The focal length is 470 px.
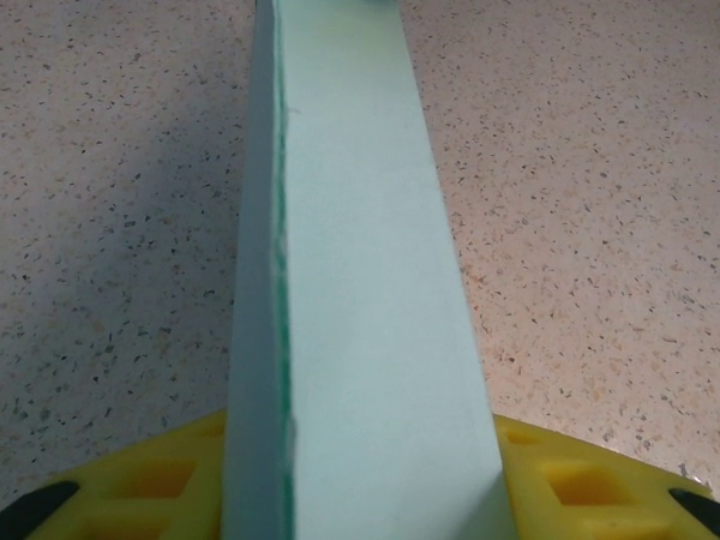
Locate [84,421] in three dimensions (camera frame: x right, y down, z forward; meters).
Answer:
(-0.096, 0.053, 0.163)

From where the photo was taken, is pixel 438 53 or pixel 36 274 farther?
pixel 438 53

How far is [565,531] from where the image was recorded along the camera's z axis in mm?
55

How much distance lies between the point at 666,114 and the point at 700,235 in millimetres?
95

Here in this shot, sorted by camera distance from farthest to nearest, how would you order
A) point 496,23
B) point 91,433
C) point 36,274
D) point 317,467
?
point 496,23, point 36,274, point 91,433, point 317,467

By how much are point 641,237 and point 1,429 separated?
28.1 centimetres

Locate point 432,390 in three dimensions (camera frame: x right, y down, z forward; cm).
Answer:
(1.0, 1.7, 6.6)

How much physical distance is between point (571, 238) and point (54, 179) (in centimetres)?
24.7

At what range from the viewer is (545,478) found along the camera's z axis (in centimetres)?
6.6

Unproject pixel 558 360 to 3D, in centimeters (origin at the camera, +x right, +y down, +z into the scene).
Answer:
(8.2, 3.7, 19.1)

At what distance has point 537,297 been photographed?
0.677 feet

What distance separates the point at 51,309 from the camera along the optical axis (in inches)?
7.22

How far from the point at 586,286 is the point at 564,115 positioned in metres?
0.118

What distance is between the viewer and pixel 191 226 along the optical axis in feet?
0.687

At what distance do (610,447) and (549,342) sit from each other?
4.4 cm

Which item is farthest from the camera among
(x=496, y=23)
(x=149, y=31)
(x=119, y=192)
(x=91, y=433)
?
(x=496, y=23)

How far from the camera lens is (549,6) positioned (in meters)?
0.337

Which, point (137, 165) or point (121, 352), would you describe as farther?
point (137, 165)

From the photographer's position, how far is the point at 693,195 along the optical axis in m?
0.249

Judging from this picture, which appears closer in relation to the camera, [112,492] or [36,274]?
[112,492]

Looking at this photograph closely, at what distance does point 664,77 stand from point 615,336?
0.209 m

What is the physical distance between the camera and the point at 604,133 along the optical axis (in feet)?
0.880

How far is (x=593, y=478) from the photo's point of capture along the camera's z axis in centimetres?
6.5
